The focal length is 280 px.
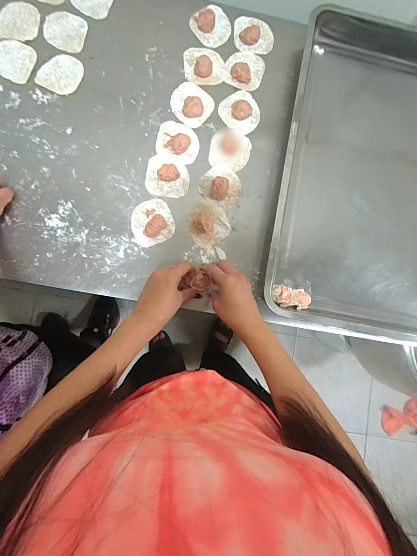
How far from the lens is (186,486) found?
150 mm

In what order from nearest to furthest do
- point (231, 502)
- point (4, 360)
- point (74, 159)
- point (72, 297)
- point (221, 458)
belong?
point (231, 502), point (221, 458), point (4, 360), point (74, 159), point (72, 297)

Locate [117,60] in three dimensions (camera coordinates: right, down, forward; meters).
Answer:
(-0.170, -0.405, 0.520)

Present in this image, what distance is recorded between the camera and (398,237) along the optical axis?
21.49 inches

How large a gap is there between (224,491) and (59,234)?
0.468m

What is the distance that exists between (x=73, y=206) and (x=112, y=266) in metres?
0.127

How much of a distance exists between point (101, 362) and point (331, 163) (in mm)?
544

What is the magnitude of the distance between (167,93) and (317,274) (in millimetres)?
443

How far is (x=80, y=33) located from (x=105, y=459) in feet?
2.242

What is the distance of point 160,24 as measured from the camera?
0.531 m

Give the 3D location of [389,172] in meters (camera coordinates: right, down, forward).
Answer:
(0.371, -0.217, 0.571)

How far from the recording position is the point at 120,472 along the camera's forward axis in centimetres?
15.2

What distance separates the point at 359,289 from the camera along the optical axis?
52.8cm

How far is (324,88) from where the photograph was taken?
0.570 meters

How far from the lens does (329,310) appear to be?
509 mm

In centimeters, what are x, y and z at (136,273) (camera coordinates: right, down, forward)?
(-12.6, -0.8, 49.1)

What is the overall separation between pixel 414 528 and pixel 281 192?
1.658 metres

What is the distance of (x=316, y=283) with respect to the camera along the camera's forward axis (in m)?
0.517

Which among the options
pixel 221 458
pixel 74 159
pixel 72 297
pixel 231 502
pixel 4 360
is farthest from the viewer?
pixel 72 297

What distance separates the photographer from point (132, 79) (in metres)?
0.521

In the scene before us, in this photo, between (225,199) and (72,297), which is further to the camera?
(72,297)

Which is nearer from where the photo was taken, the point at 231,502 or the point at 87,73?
the point at 231,502

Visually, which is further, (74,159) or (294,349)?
(294,349)
